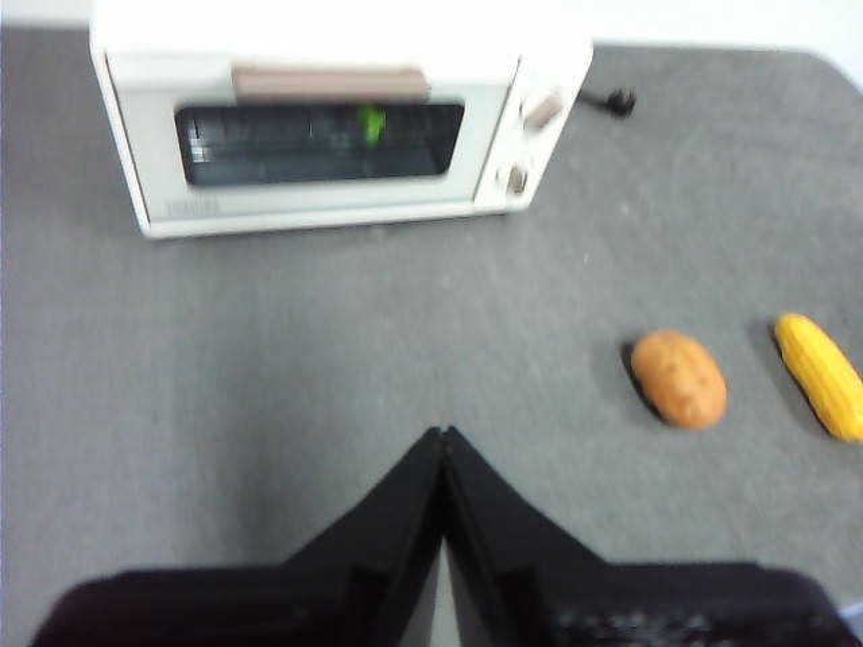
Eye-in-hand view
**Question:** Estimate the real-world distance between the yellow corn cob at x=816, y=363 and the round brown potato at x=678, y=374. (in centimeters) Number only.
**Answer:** 17

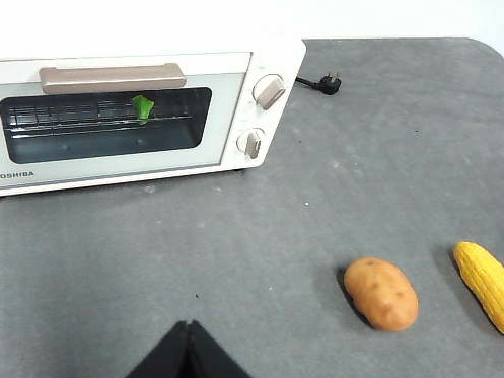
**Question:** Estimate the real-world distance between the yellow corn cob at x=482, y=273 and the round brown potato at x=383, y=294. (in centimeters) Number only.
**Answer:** 17

